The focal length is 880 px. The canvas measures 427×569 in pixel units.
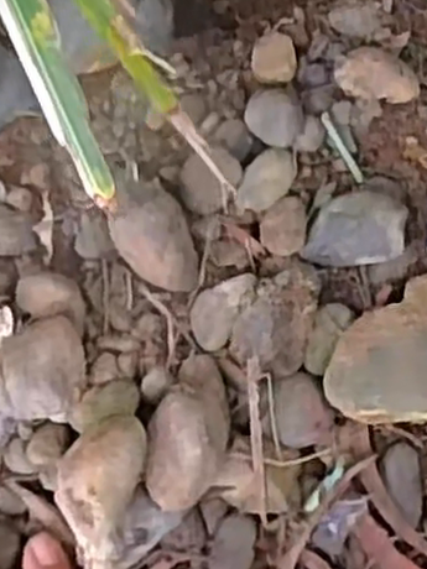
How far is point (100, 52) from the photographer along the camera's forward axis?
489mm

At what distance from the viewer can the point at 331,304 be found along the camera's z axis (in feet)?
1.482

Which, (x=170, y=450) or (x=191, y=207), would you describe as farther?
(x=191, y=207)

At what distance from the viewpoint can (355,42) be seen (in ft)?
1.532

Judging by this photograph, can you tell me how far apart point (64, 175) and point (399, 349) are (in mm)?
202

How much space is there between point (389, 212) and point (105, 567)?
213 mm

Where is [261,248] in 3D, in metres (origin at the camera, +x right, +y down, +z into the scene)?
(0.025, -0.019, 0.456)

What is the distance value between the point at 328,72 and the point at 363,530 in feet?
0.775

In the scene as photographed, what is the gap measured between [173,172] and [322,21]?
119 mm

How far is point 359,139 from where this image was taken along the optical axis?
467 mm

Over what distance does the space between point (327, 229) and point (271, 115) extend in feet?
0.221

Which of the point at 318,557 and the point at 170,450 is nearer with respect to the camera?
the point at 170,450

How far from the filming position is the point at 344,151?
46.0 centimetres

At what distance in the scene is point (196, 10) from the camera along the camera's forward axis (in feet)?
1.747

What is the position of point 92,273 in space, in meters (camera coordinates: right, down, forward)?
(-0.064, -0.006, 0.477)

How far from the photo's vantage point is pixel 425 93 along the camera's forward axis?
1.523 ft

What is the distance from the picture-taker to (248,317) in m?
0.434

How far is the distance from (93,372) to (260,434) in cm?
8.8

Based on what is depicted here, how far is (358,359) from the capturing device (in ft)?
1.392

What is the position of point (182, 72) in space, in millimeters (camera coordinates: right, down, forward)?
(-17, -117, 482)
